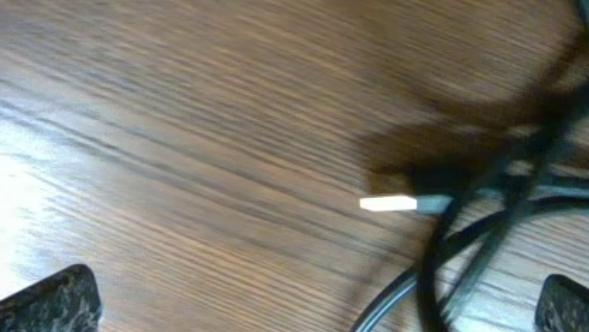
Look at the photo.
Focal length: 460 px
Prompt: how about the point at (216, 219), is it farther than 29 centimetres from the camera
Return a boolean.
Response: false

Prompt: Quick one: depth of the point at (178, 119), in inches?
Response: about 5.7 inches

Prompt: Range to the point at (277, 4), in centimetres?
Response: about 12.9 centimetres

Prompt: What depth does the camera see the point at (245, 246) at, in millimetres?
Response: about 157 millimetres

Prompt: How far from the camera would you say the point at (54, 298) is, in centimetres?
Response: about 8.3 centimetres

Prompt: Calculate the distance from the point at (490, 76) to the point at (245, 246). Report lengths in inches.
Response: about 3.7 inches

